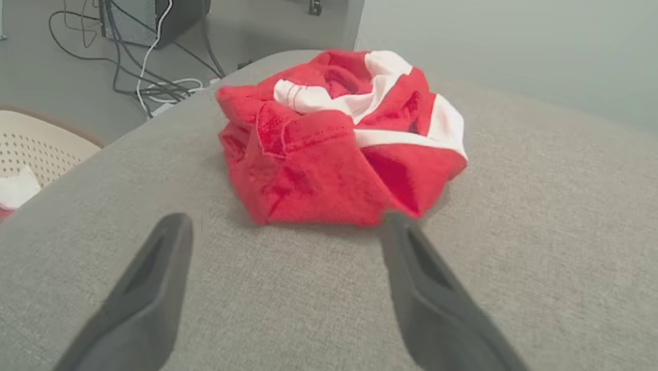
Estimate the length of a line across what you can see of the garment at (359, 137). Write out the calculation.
Actual span ≈ 16.3 cm
Edge pixels: (223, 149), (463, 128)
Span in pixels = √((463 - 223)² + (149 - 128)²) = 241 px
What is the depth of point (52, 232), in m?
0.28
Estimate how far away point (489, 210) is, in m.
0.30
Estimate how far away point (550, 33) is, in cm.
73.7
